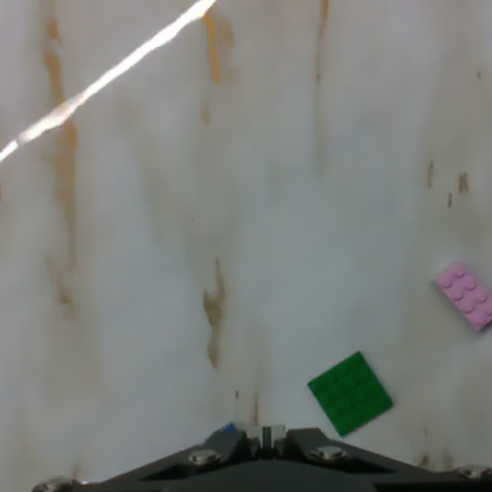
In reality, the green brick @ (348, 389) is 3.1 centimeters wide.
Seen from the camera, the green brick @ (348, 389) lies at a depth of 33.8 centimeters.
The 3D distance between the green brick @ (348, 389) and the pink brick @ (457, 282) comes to 7.7 centimeters.
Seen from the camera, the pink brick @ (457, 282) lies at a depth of 32.9 centimeters.
